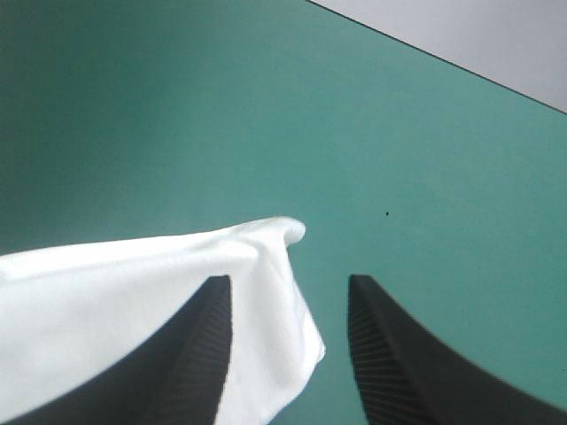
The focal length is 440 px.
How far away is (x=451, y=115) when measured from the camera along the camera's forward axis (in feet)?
1.136

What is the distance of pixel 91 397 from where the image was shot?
0.216ft

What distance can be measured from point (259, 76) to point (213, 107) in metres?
0.044

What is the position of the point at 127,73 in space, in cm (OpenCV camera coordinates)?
(-10.4, -7.9, 29.4)

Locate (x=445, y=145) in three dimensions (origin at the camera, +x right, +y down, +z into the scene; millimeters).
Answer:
(123, -35, 334)

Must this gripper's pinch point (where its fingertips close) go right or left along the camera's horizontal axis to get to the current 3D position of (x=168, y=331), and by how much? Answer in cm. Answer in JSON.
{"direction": "left", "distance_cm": 2.4}

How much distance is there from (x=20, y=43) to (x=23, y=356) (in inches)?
7.59

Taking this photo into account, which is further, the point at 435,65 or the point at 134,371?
the point at 435,65

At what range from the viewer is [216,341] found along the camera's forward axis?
10.0cm

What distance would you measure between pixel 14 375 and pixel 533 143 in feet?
1.260

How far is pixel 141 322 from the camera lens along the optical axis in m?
0.239

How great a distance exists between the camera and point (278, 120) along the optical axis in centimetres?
30.8

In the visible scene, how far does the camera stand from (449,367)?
0.075 metres

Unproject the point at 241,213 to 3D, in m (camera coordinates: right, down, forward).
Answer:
(-0.026, 0.014, 0.277)

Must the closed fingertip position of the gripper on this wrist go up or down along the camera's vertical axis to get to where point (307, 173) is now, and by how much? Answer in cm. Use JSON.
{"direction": "up", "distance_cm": 4.4}

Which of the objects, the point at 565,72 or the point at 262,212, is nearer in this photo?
the point at 262,212

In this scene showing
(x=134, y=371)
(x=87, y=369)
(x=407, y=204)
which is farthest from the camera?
(x=407, y=204)

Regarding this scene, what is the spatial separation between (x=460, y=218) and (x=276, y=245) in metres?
0.137

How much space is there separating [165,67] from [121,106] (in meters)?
0.042

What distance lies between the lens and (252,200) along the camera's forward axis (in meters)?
0.282

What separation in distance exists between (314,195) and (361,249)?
0.047m

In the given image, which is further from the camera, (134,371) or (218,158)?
(218,158)

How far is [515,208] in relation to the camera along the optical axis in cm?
32.7

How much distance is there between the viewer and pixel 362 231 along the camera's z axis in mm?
292

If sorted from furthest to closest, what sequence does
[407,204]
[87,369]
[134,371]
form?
1. [407,204]
2. [87,369]
3. [134,371]

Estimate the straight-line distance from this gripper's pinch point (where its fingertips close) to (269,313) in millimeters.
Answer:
138

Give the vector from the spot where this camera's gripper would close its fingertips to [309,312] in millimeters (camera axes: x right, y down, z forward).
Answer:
(15, 41, 141)
